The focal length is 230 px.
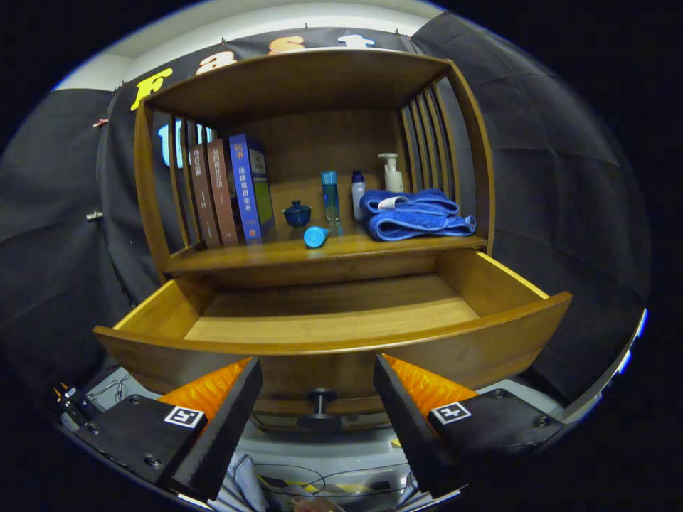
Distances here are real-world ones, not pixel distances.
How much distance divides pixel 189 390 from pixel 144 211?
33.0cm

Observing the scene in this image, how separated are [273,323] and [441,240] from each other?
0.985 feet

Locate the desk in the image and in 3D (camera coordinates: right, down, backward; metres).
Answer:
(284, 250), at (-0.088, -0.010, -0.358)

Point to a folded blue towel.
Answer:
(415,215)

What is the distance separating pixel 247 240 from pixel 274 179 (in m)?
0.249

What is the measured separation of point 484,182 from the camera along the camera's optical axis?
11.35 inches

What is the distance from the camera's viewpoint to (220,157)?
1.319 ft

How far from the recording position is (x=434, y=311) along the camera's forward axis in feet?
1.120

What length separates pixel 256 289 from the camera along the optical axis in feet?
1.482

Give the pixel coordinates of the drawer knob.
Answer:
(319, 400)

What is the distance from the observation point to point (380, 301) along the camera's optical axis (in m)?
0.384

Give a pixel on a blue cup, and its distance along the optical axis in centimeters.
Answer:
(297, 213), 51.4 centimeters

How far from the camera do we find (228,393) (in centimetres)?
8.4

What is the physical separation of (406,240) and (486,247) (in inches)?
5.15

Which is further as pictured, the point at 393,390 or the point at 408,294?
the point at 408,294

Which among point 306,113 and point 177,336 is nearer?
point 177,336

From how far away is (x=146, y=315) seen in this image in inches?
8.76

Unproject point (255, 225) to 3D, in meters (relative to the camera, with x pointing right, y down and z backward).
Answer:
(-0.183, -0.077, -0.475)

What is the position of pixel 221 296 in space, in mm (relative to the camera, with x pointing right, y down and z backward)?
(-247, 96, -430)

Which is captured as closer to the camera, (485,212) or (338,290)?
(485,212)

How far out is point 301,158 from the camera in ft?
1.900
